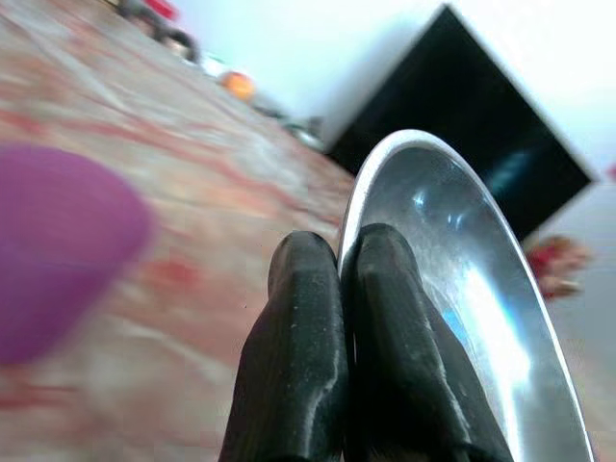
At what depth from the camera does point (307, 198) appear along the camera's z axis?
60.8 cm

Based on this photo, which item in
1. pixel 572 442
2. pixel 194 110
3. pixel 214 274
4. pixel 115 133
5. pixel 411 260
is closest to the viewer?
pixel 411 260

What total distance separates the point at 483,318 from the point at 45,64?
471mm

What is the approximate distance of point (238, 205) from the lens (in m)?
0.437

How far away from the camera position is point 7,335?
0.157 meters

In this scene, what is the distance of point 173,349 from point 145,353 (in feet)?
0.059

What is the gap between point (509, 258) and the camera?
22.0cm

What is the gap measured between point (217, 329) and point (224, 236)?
0.385 feet

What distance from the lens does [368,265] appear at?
0.267 ft

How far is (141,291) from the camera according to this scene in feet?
0.828

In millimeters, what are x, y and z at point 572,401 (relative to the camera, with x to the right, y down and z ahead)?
(135, 90, 203)

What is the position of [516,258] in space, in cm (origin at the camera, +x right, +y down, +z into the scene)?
(11.5, 1.6, 22.0)

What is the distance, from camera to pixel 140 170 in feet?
1.188

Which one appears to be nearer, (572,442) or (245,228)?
(572,442)

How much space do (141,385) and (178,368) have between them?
0.026m

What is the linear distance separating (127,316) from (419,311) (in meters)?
0.212

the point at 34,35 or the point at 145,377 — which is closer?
the point at 145,377

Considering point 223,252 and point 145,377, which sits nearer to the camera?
point 145,377

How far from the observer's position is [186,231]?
1.099ft

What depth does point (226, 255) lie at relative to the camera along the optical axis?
1.138 feet

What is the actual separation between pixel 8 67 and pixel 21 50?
5.6 centimetres

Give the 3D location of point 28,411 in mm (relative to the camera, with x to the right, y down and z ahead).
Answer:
(-121, 77, 165)

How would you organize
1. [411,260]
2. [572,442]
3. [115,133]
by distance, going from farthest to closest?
[115,133] > [572,442] > [411,260]
